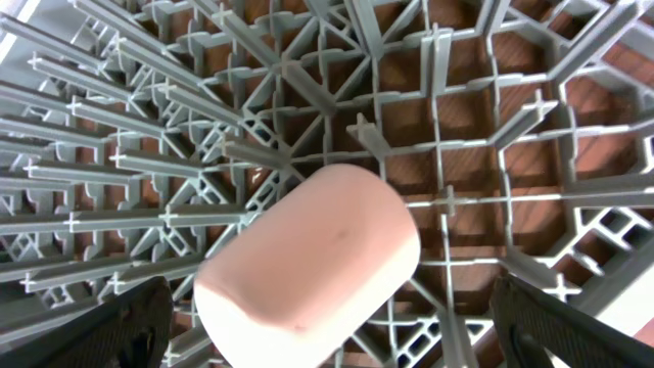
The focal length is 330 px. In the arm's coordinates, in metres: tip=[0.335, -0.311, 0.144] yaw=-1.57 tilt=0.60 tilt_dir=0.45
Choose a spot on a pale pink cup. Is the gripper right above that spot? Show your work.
Pale pink cup: pixel (312, 269)
Where the gripper would land: (351, 281)
Error right in the image ≈ -0.014 m
Error up in the image ≈ 0.005 m
Image right, in the arm's axes = (cos(yaw), sin(yaw)) = (cos(-1.57), sin(-1.57)) = (0.001, -1.000)
Image up, in the arm's axes = (-sin(yaw), cos(yaw)) = (1.000, 0.001)
Move = error right * image right + error up * image up = -0.014 * (0.001, -1.000) + 0.005 * (1.000, 0.001) = (0.005, 0.014) m
Goal = tip + move = (0.335, -0.311) + (0.005, 0.014) = (0.340, -0.297) m
Length of the move = sqrt(0.005^2 + 0.014^2) = 0.015 m
Lined up (within 0.02 m)? 0.015 < 0.02, so yes
